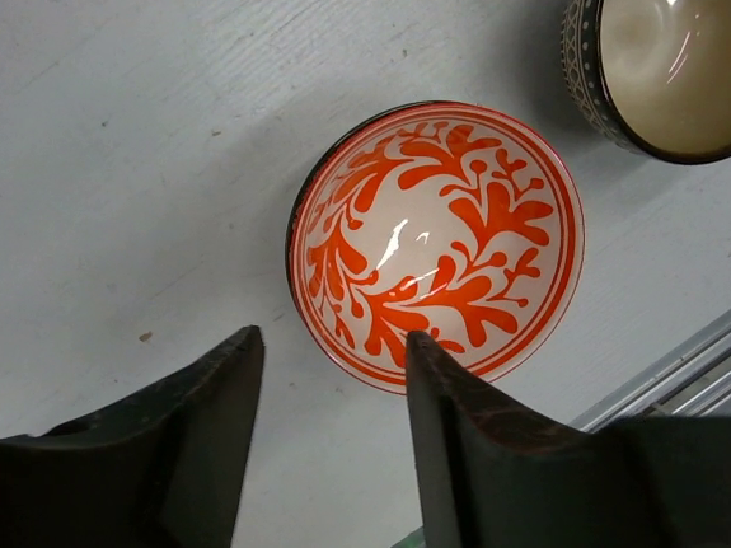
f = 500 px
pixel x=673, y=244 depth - 29.9 cm.
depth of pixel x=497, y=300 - 22.7 cm.
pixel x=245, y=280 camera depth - 24.8 cm.
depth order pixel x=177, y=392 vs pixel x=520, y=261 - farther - Pixel x=520, y=261.
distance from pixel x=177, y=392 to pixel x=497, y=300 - 16.5 cm.
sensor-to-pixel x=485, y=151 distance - 20.3 cm.
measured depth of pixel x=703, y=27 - 24.3 cm.
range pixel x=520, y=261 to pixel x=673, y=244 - 13.7 cm.
